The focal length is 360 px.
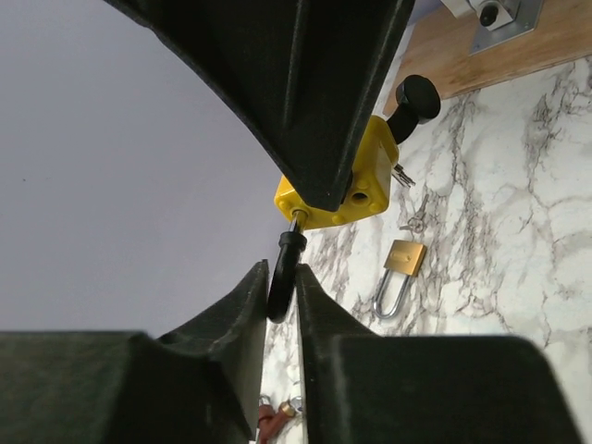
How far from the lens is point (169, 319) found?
721 mm

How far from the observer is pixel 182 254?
735mm

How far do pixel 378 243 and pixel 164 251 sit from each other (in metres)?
0.418

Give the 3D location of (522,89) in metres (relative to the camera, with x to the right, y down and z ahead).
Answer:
(0.295, -0.181, 0.473)

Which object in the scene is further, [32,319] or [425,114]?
[32,319]

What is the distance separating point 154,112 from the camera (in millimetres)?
707

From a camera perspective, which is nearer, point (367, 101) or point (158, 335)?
point (367, 101)

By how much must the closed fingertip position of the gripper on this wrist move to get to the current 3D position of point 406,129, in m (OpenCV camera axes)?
(0.056, -0.063, 0.017)

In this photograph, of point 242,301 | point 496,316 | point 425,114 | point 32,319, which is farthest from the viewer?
point 32,319

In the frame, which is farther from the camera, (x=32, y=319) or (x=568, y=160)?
(x=32, y=319)

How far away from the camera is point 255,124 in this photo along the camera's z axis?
0.115m

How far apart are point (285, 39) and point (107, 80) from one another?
0.702 m

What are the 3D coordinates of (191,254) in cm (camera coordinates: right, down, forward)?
(-22.1, 5.8, 74.4)

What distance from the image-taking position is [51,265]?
617 mm

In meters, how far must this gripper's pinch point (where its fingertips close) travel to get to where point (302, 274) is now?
0.023

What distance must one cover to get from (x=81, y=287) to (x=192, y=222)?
231mm

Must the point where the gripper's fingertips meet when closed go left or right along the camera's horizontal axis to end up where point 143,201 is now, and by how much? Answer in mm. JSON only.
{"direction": "left", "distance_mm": 292}

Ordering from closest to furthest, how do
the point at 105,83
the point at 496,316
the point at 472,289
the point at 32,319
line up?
the point at 496,316, the point at 472,289, the point at 32,319, the point at 105,83

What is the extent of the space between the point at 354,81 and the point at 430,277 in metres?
0.415

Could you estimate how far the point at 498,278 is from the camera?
0.396m

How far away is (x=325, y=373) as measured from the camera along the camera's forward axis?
0.141ft

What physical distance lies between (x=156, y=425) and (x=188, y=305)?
74.6cm

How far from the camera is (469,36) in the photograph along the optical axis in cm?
57.9

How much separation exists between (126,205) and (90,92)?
21.1 cm

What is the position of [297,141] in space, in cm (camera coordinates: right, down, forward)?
(0.0, -2.8, 11.7)

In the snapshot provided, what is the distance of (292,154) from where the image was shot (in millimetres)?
121

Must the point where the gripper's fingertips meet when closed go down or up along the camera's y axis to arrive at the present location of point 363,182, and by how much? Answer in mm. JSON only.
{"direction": "up", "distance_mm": 35}
